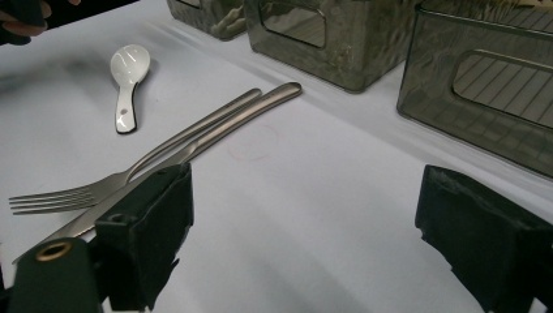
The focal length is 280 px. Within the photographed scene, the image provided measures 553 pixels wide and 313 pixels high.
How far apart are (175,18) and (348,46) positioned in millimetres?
322

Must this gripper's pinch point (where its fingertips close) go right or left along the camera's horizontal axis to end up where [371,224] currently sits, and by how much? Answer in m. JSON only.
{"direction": "right", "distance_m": 0.043}

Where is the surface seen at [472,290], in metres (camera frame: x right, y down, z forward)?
(0.052, 0.035, 0.074)

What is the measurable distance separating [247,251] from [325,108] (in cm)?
13.1

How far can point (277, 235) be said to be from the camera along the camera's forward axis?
159mm

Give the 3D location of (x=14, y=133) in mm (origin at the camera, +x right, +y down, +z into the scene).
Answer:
(-247, -22, 266)

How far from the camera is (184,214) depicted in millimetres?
79

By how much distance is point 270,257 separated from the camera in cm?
15.0

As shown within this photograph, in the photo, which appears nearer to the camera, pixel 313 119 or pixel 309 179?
pixel 309 179

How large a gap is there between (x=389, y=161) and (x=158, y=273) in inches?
6.25

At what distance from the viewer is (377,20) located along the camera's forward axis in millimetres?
205

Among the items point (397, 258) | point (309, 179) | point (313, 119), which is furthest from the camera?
point (313, 119)

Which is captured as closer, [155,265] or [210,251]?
[155,265]

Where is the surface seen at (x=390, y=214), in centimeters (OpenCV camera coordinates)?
(6.4, 3.2, 15.8)

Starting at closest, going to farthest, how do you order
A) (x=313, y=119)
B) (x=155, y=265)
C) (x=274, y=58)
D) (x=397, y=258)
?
(x=155, y=265)
(x=397, y=258)
(x=313, y=119)
(x=274, y=58)

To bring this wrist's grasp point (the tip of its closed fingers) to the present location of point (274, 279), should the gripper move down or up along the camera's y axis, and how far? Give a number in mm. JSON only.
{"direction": "down", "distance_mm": 55}

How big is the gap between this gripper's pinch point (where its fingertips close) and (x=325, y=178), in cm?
7.4

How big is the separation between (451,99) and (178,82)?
24.4 centimetres

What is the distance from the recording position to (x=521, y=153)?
163 millimetres

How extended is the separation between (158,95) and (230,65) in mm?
80

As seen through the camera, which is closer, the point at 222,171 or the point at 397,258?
the point at 397,258

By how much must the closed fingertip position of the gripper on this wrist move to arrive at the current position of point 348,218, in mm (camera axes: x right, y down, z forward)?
(32, 28, 48)

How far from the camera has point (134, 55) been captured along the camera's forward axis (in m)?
0.310

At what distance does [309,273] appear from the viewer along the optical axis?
5.59 inches

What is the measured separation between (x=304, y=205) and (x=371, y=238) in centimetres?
4.1

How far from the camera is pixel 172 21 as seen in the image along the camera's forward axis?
421 mm

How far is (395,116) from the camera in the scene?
0.214 metres
